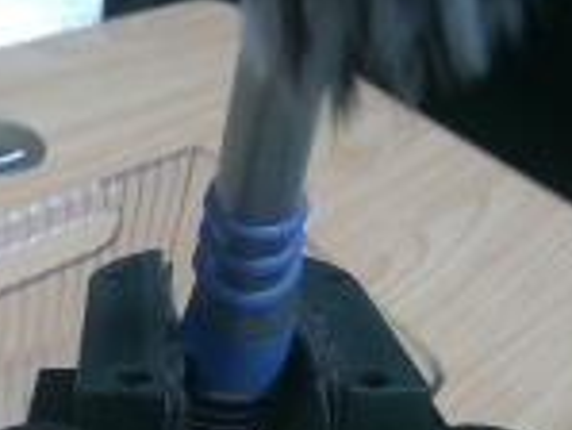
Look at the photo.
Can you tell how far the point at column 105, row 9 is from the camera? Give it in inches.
about 61.6 inches
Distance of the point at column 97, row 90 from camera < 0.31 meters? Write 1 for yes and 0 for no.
0
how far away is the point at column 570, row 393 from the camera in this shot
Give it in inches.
about 14.8 inches
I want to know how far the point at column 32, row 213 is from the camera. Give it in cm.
about 19.1 centimeters
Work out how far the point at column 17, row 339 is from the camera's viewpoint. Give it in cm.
about 20.8 centimeters
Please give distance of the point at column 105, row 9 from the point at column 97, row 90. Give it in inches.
about 45.6 inches
